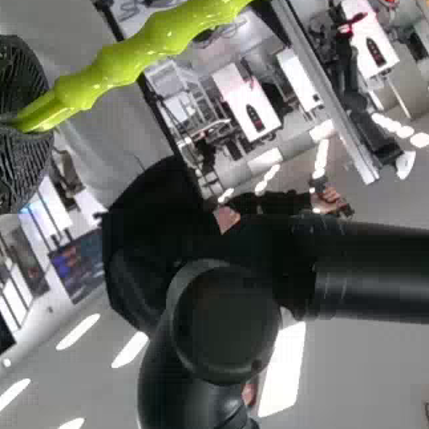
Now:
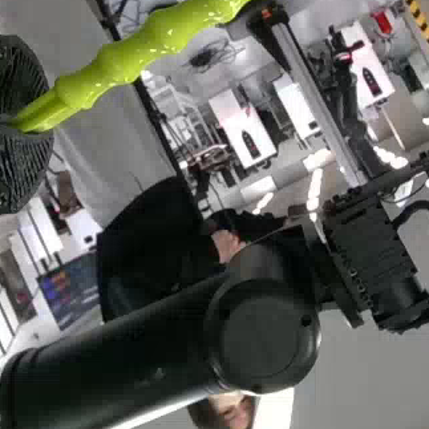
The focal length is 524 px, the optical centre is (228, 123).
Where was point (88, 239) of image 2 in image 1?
[96, 216]
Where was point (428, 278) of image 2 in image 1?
out of view
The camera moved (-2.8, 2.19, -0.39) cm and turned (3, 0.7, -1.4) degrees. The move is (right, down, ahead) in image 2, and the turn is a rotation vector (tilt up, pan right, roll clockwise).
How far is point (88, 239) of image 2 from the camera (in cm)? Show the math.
Match in image 1: (96, 216)
Lens distortion: small
Without the rotation = (96, 216) rotated by (-3, -0.7, 1.4) degrees = (85, 242)
Disparity in x = 85 − 88 = -3 px, too small to triangulate
Depth ≈ 741.2 cm
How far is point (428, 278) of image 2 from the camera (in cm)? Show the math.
Match in image 1: out of view, so can't triangulate
Depth ≈ 446.1 cm
